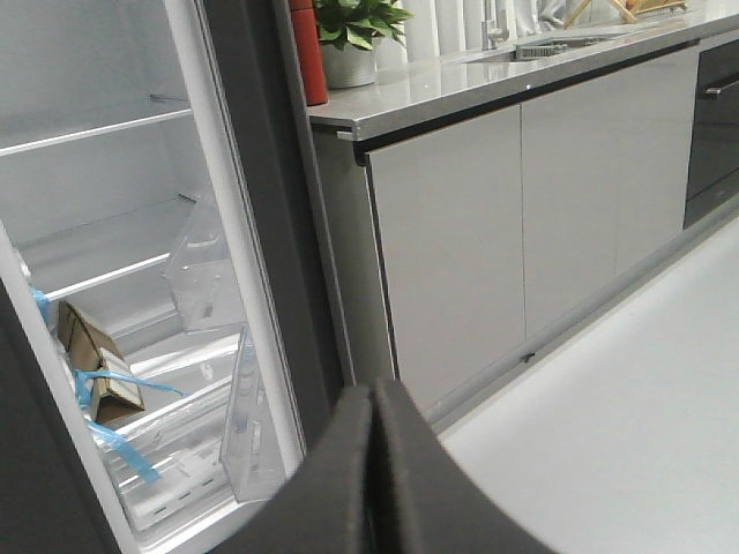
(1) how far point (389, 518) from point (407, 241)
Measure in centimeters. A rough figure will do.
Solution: 123 centimeters
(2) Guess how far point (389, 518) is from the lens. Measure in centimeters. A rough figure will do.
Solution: 8 centimeters
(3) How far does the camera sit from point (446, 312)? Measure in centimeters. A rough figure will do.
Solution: 145 centimeters
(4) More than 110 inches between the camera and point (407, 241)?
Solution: No
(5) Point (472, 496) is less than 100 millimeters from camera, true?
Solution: Yes
